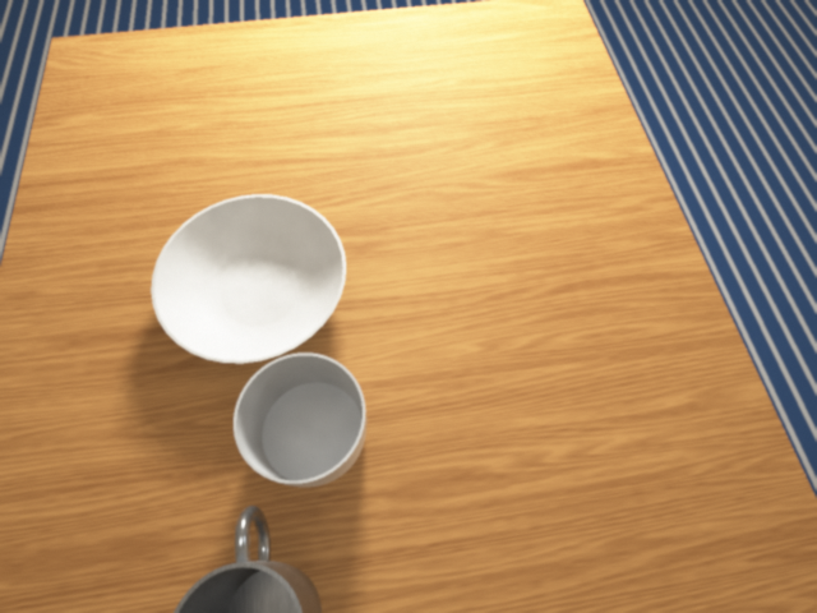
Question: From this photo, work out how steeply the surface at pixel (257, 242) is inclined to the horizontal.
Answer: 33 degrees.

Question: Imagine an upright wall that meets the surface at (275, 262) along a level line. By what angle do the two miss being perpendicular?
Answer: 1 degree.

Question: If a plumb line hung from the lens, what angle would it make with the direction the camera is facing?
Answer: 25 degrees.

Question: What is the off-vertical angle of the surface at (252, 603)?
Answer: 90 degrees.

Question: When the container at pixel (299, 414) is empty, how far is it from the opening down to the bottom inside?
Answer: 7 cm.

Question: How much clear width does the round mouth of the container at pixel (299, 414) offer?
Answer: 10 cm.

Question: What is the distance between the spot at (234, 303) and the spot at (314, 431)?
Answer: 16 cm.

